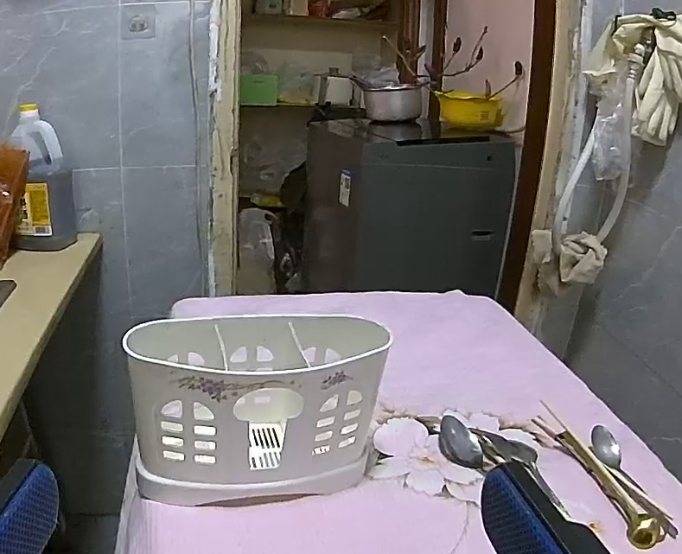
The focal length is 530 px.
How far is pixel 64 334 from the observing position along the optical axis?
95.9cm

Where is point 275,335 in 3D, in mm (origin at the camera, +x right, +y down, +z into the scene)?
(-50, 45, 405)

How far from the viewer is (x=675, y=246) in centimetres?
90.2

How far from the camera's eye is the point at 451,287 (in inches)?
62.28

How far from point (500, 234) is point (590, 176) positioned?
572 mm

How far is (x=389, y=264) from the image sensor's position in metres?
1.484

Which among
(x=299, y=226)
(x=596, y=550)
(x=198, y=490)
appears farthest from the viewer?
(x=299, y=226)

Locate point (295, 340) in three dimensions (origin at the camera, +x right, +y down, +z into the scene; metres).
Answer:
(-0.035, 0.049, 0.402)

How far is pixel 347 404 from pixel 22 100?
808mm

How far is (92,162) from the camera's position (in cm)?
86.2

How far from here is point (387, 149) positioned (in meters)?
1.364

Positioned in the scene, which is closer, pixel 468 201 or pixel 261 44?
pixel 468 201

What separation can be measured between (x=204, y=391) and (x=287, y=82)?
2.024 meters

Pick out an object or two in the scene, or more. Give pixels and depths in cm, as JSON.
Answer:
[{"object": "white caddy", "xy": [257, 397], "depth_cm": 33.6}]

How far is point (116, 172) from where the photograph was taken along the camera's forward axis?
2.894 feet

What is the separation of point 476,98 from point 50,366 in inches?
53.12

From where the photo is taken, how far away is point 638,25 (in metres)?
0.822

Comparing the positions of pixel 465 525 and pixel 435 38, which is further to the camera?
pixel 435 38
